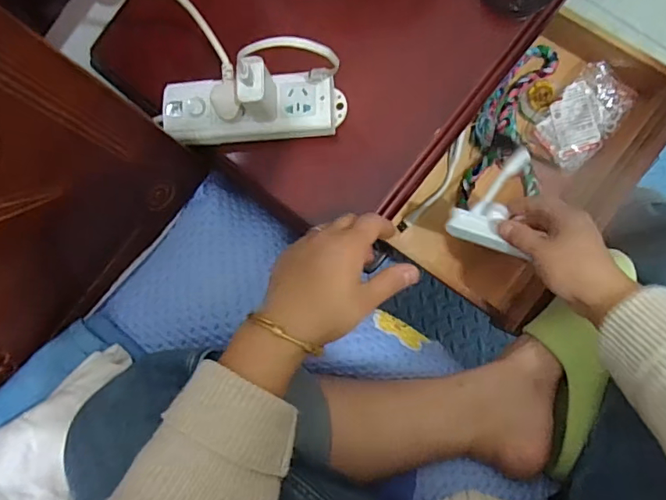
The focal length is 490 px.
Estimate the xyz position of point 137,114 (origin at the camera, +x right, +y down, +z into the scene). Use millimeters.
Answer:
(-165, -114, 412)

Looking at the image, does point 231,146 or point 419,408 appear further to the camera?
point 231,146

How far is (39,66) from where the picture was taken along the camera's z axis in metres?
0.33

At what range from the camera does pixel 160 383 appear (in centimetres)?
37.8

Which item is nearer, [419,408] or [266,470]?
[266,470]

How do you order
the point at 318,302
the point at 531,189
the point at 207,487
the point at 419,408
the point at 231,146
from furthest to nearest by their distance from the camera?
the point at 531,189 → the point at 231,146 → the point at 419,408 → the point at 318,302 → the point at 207,487

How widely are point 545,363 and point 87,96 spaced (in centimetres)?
46.4

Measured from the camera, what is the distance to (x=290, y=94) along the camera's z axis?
47.0 cm

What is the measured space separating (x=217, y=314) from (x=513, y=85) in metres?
0.47

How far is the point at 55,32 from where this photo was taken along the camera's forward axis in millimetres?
491

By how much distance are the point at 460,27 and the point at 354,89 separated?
4.80 inches

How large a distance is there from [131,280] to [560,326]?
1.443 ft

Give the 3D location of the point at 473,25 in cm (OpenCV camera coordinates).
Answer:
(14.2, -22.7, 50.4)

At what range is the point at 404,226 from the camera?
0.66 meters

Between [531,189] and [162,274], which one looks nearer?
[162,274]

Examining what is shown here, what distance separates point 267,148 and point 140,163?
13.4cm

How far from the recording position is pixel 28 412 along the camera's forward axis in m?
0.44

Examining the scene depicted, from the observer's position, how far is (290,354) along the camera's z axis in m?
0.33

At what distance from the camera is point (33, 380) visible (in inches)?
18.11

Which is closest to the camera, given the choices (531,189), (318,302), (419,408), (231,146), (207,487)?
(207,487)

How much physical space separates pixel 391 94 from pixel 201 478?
416 mm

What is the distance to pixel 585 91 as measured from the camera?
0.63 meters

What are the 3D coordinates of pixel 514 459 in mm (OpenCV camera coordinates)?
(167, 194, 461)
